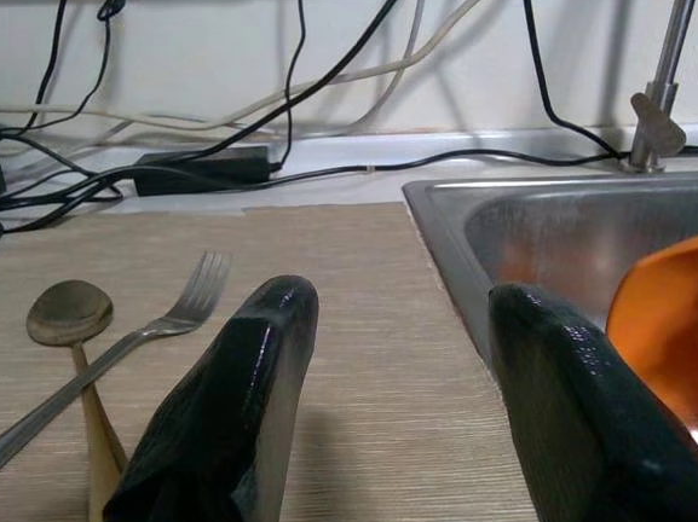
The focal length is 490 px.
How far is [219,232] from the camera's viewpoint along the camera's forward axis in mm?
393

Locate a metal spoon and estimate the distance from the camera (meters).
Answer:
[73,331], 0.260 meters

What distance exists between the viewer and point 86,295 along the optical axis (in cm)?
28.7

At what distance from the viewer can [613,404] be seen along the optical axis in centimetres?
6.1

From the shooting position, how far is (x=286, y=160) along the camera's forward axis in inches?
20.84

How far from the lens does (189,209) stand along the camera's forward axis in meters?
0.45

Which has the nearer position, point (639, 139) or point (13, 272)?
point (13, 272)

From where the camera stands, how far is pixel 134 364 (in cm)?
23.7

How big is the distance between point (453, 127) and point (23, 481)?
1.633 ft

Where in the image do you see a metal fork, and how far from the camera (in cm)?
(169, 319), 27.2 cm

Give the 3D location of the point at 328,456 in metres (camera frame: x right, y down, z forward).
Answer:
(-0.008, 0.072, 0.182)

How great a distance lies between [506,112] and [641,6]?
16.8 centimetres

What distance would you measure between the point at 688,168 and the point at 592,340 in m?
0.57

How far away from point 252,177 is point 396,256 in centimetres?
21.8

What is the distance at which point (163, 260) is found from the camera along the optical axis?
13.64 inches

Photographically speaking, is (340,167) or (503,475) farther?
(340,167)

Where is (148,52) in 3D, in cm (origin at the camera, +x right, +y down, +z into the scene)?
(-20.3, -21.2, 50.0)

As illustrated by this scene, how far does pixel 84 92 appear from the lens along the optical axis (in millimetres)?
513

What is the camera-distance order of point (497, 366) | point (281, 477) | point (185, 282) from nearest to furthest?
point (281, 477) → point (497, 366) → point (185, 282)
